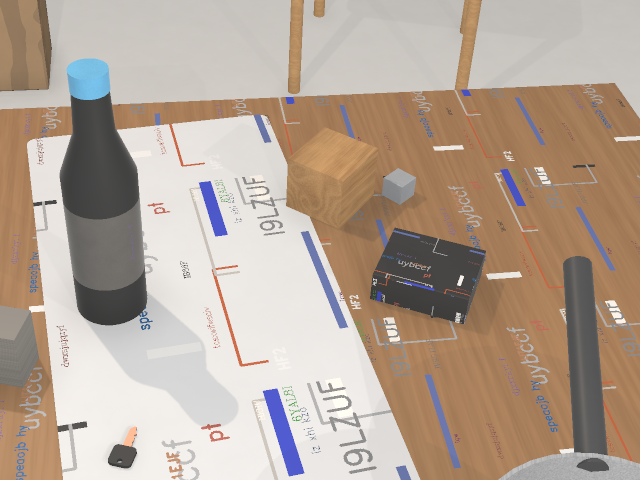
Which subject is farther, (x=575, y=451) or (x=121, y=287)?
(x=121, y=287)

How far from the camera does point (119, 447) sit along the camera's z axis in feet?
2.563

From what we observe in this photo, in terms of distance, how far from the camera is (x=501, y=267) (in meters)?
0.967

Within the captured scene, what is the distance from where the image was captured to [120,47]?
2.535 m

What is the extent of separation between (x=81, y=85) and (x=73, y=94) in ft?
0.042

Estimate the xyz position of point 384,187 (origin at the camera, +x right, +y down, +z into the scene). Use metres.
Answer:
(0.064, -0.052, 1.034)

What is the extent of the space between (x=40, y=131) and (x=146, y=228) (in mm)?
201

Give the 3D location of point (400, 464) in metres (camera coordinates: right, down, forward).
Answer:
(0.061, 0.169, 0.786)

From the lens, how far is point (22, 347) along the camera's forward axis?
81.2 cm

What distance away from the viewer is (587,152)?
3.668 feet

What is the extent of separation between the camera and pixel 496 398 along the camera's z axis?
84.3 centimetres

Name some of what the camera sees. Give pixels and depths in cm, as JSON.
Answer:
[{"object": "block", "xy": [331, 177], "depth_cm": 96.5}, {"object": "cube", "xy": [398, 186], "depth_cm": 101.9}]

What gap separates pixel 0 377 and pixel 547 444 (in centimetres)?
43.1

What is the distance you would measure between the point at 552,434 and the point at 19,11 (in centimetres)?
176.6

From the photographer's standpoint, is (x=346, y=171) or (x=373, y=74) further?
(x=373, y=74)

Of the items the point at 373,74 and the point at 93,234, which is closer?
the point at 93,234

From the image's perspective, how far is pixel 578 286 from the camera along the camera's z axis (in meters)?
0.770

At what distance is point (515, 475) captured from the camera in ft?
2.197
